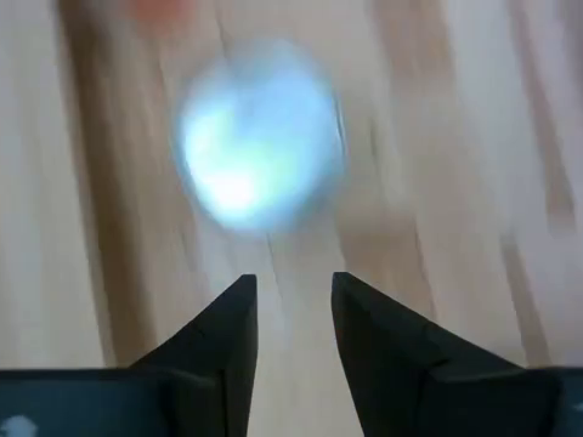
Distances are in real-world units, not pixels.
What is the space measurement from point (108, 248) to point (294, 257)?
0.419 ft

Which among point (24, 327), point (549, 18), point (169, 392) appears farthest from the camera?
point (549, 18)

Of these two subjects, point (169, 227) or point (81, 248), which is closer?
point (81, 248)

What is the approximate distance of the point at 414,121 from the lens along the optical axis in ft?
0.816

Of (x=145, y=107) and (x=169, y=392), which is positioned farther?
(x=145, y=107)

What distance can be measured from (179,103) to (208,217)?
8.0cm

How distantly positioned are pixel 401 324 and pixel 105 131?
0.252 meters

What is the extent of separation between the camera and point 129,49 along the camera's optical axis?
263mm

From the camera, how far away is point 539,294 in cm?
24.1

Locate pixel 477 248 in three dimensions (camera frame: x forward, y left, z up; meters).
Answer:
(0.244, -0.110, -0.018)

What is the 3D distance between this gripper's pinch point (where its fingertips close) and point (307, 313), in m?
0.146

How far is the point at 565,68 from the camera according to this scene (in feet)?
0.798

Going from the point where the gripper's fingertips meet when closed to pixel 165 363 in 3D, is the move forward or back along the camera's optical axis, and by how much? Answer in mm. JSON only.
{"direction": "back", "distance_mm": 52}

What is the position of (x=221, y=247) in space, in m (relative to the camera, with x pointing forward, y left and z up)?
(0.255, 0.046, -0.019)

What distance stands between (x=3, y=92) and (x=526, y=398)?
28.5 cm

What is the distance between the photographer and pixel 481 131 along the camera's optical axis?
24.6cm

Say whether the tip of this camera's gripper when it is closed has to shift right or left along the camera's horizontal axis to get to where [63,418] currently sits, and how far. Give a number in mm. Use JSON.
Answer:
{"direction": "left", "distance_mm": 22}

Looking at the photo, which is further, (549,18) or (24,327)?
(549,18)

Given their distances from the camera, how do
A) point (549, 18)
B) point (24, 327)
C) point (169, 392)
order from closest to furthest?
point (169, 392), point (24, 327), point (549, 18)

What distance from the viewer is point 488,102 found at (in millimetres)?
246

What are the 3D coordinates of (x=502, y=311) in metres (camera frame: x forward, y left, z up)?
(0.242, -0.124, -0.055)

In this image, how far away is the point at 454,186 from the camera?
0.246 m

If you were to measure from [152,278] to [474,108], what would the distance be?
0.230 m

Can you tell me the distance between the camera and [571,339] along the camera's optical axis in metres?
0.239

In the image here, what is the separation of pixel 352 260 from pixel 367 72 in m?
0.118

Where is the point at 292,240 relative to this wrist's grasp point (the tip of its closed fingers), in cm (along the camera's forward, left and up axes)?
(14.2, 0.1, 0.6)

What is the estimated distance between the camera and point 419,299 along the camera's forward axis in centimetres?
24.5
